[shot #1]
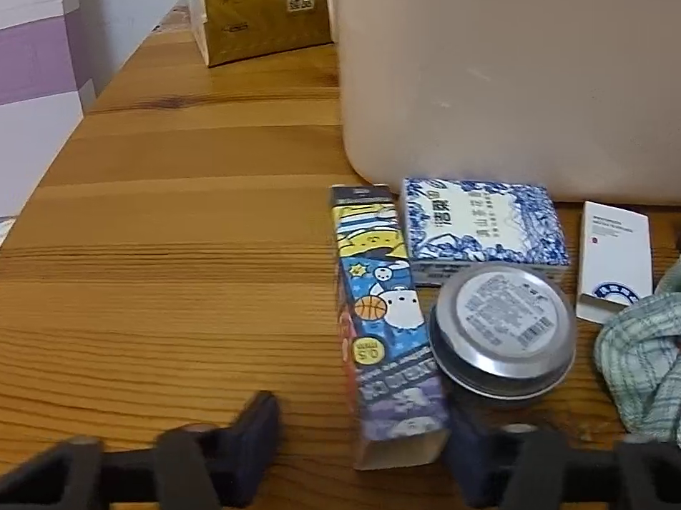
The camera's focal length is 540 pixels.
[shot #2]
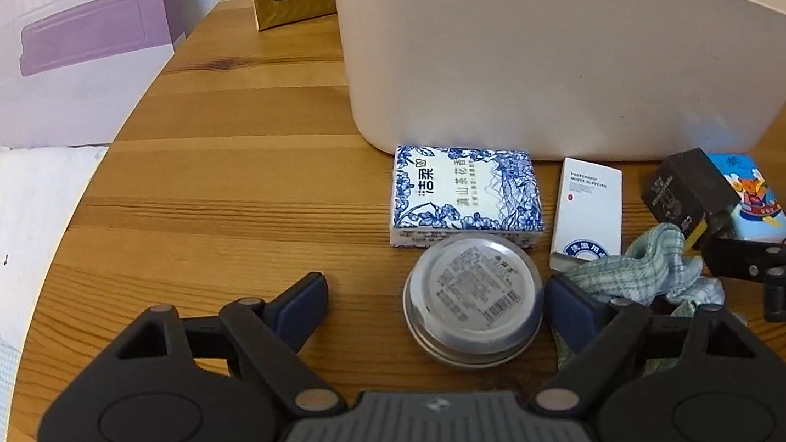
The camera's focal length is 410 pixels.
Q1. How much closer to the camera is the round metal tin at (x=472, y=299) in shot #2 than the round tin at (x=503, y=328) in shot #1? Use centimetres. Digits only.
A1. 2.8

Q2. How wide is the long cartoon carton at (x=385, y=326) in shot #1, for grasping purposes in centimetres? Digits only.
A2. 2.4

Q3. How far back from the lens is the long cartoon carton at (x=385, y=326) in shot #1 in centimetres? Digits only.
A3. 16.3

